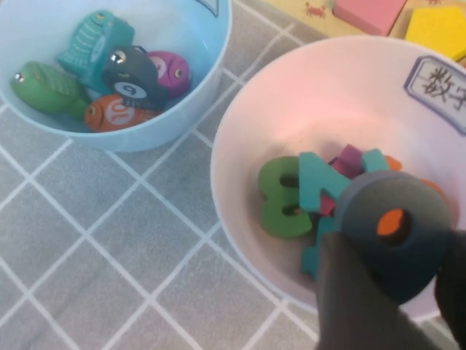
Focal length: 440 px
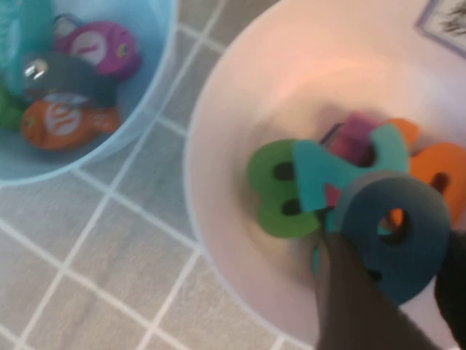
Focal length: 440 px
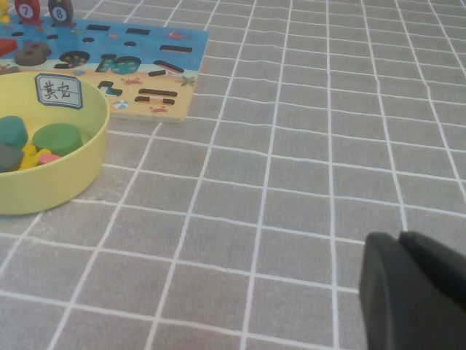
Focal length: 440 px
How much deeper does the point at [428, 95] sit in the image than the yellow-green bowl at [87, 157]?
About 14.1 cm.
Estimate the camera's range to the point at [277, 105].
About 40.1 cm.
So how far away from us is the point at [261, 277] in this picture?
About 26.0 cm.
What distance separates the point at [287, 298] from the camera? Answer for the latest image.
About 25.0 cm.
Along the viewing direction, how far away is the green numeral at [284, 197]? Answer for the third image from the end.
About 20.4 cm.
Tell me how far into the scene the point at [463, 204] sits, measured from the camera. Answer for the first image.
About 19.1 cm.
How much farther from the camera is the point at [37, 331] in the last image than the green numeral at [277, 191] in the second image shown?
5.9 cm.
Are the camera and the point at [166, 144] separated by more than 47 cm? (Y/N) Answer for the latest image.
N.
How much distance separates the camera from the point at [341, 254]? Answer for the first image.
About 10.0 cm.
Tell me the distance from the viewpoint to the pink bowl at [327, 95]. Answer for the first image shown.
About 21.8 cm.
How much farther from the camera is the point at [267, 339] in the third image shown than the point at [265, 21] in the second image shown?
8.5 cm.
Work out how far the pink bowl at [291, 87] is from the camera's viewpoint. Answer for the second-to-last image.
About 18.1 cm.
